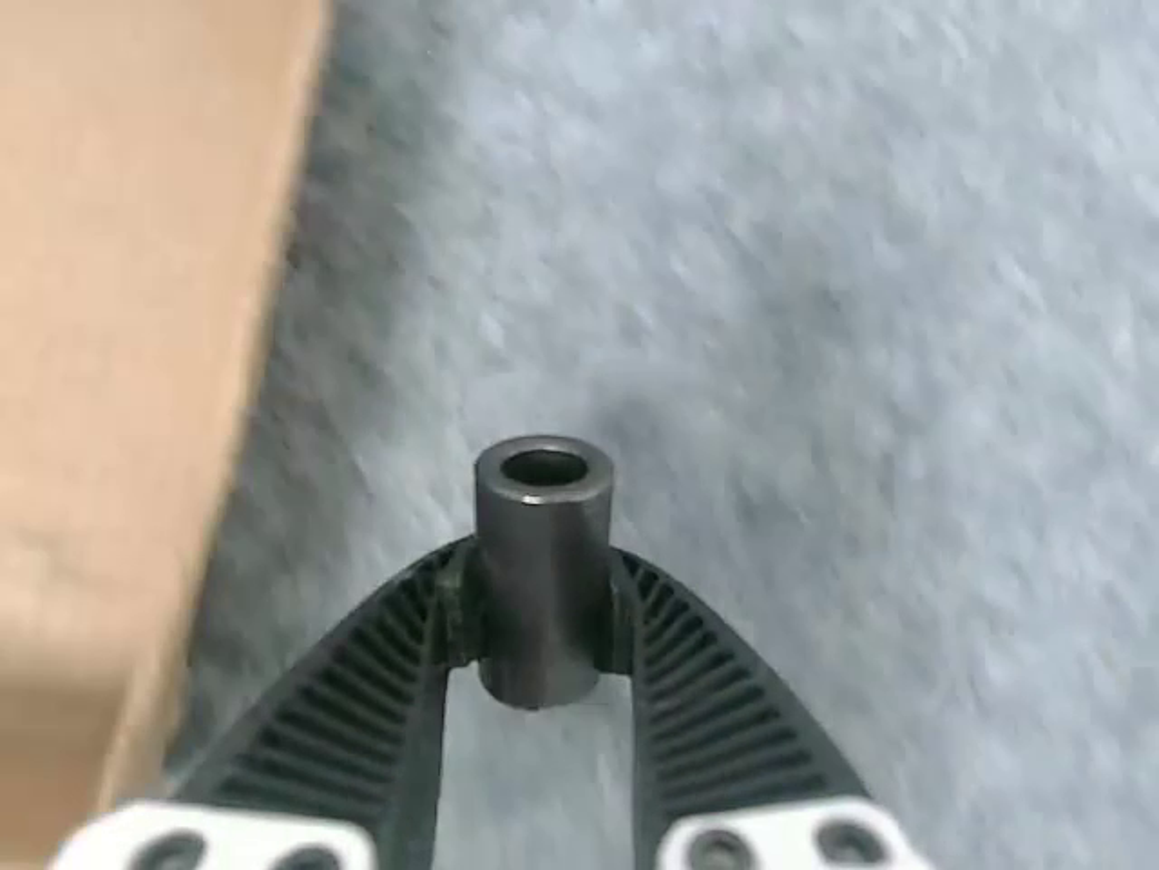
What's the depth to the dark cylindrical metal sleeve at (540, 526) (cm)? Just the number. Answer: 10
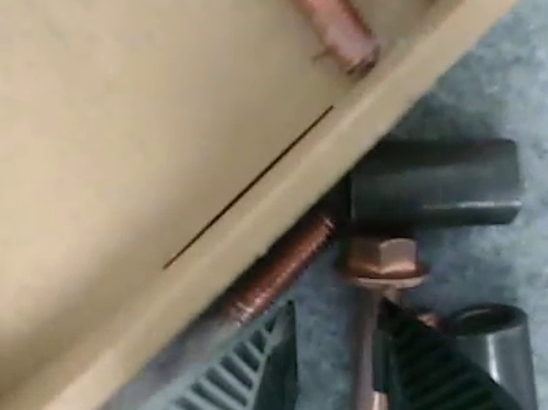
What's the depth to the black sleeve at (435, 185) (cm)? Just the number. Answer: 12
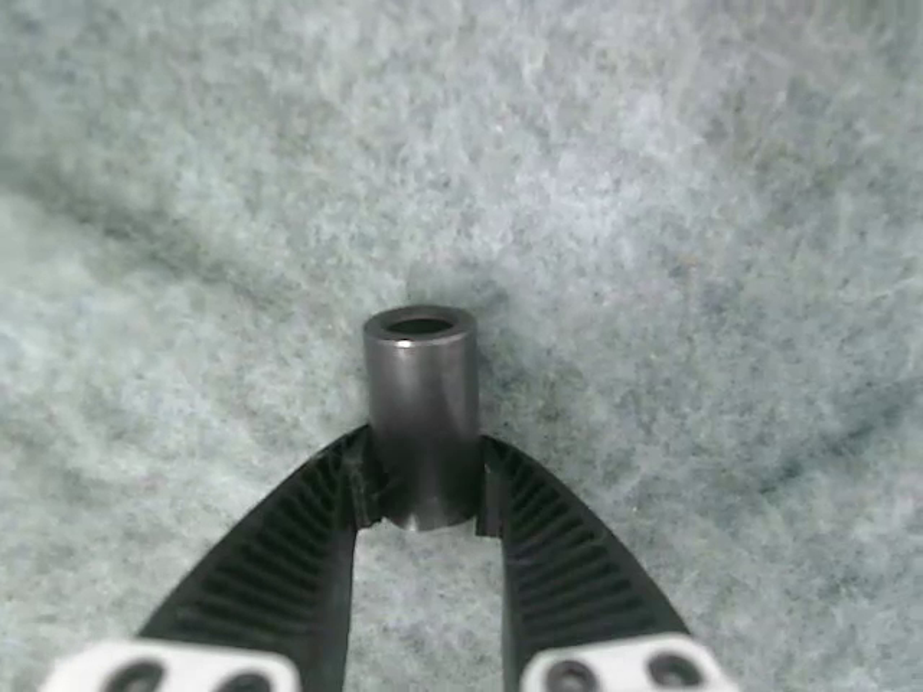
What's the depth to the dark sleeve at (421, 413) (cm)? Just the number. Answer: 10
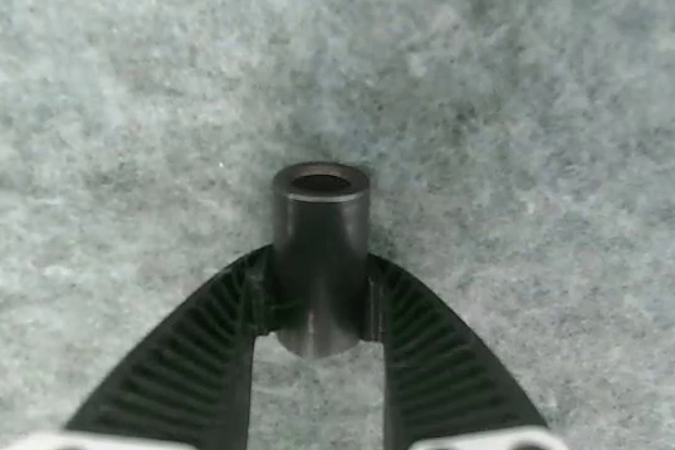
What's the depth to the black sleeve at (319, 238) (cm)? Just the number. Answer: 10
